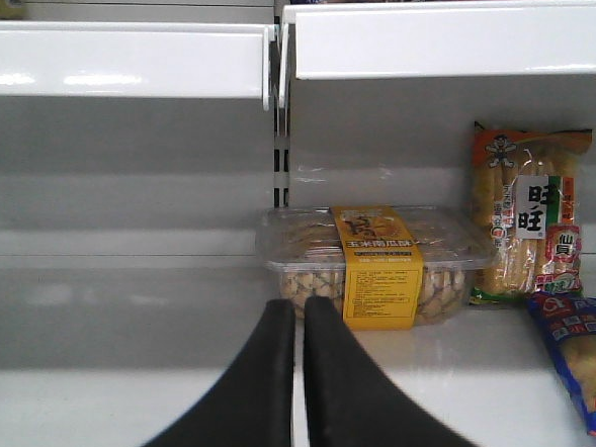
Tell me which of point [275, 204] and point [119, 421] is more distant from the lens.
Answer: point [275, 204]
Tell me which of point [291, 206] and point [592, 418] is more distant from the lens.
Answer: point [291, 206]
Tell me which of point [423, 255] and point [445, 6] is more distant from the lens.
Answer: point [423, 255]
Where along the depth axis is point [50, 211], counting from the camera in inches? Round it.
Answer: 24 inches
